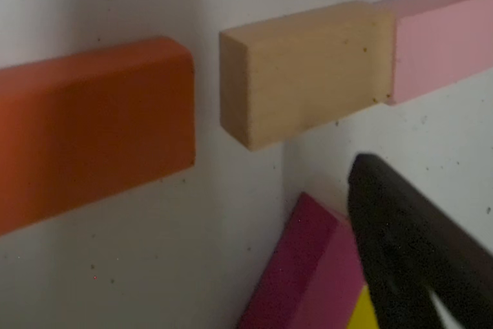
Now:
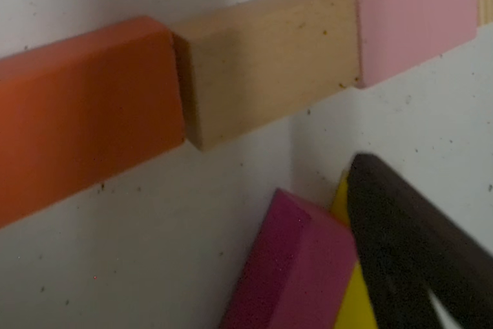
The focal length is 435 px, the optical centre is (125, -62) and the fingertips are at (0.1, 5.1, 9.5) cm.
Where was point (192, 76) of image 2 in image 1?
[248, 80]
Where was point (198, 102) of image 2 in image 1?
[251, 104]
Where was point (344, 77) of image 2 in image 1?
[378, 93]
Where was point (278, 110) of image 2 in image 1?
[319, 117]
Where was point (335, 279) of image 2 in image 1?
[349, 287]
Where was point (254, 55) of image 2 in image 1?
[303, 65]
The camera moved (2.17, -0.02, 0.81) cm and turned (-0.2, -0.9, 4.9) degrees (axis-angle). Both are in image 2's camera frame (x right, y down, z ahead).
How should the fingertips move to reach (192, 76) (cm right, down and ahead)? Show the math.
Same point in image 1: (248, 80)
Lens distortion: small
Corrected for the turn = (248, 80) rotated by (0.2, 0.9, -4.9) degrees = (267, 68)
Disparity in x = 267 − 192 = 75 px
Pixels from centre = 267 − 125 = 142 px
Depth = (focal length × move right − pixels from centre × move ahead) ÷ disparity = (435 × 2.17 − 142 × 0.81) ÷ 75 = (943.95 − 115.02) ÷ 75 = 828.93 ÷ 75 = 11.1 cm
Right of the camera ≈ 1.7 cm
Down from the camera ≈ 3.3 cm
From the fingertips = (right, down, depth) − fingertips = (1.7, 3.3, 11.1) − (0.1, 5.1, 9.5) = (1.6, -1.8, 1.6) cm
Between the fingers? no
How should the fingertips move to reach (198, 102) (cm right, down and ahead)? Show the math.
Same point in image 1: (251, 104)
Lens distortion: small
Corrected for the turn = (251, 104) rotated by (0.2, 0.9, -4.9) degrees = (272, 91)
Disparity in x = 272 − 198 = 74 px
Pixels from centre = 272 − 125 = 147 px
Depth = (focal length × move right − pixels from centre × move ahead) ÷ disparity = (435 × 2.17 − 147 × 0.81) ÷ 74 = (943.95 − 119.07) ÷ 74 = 824.88 ÷ 74 = 11.1 cm
Right of the camera ≈ 1.9 cm
Down from the camera ≈ 3.9 cm
From the fingertips = (right, down, depth) − fingertips = (1.9, 3.9, 11.1) − (0.1, 5.1, 9.5) = (1.8, -1.2, 1.6) cm
Between the fingers? no
